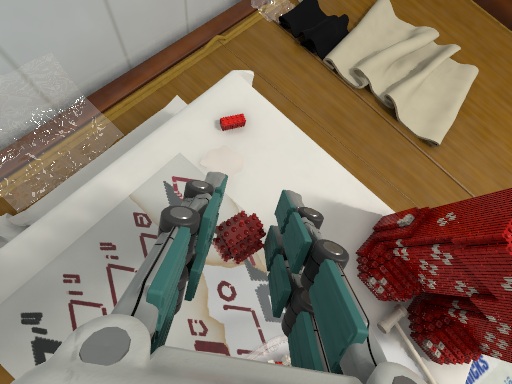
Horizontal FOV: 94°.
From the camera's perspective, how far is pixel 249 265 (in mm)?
251

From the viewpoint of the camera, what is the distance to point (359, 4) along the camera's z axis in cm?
87.3

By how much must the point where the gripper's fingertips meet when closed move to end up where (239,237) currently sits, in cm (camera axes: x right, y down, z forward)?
(-0.5, 0.8, 1.0)

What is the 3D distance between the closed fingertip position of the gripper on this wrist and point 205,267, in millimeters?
118

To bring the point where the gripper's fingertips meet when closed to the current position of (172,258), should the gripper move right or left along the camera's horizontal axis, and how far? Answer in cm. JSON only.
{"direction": "left", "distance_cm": 1.8}

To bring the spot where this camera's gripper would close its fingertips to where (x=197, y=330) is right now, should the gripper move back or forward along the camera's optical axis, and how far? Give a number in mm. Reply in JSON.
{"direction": "forward", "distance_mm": 77}

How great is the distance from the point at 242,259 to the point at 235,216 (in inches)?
1.19

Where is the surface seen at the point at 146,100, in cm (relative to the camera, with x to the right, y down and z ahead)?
(-27.1, -22.6, 59.0)

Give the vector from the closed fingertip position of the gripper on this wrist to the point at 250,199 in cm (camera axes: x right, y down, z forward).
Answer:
(0.0, -1.3, 12.6)

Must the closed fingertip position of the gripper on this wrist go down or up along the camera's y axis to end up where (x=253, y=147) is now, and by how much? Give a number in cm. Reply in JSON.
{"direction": "up", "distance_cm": 7.7}

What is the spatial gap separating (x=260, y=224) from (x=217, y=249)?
3.4 centimetres

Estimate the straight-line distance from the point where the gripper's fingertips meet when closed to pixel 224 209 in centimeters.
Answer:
11.9

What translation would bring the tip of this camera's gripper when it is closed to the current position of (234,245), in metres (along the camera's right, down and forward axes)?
(-0.008, 0.014, 0.013)

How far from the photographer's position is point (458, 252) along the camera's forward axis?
17.8 cm

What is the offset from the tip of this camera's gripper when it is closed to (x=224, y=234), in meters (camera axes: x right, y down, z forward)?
(-0.015, 0.006, 0.009)

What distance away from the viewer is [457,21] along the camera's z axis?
97.0cm

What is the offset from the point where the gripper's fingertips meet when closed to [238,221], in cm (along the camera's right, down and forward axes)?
(-0.6, -0.1, 2.1)

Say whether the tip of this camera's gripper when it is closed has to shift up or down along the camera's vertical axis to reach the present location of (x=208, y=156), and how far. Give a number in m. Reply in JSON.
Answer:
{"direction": "up", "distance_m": 0.063}

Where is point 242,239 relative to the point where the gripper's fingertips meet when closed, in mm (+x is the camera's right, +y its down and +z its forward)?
(-3, 10, 12)

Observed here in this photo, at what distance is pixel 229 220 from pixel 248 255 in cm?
2.8
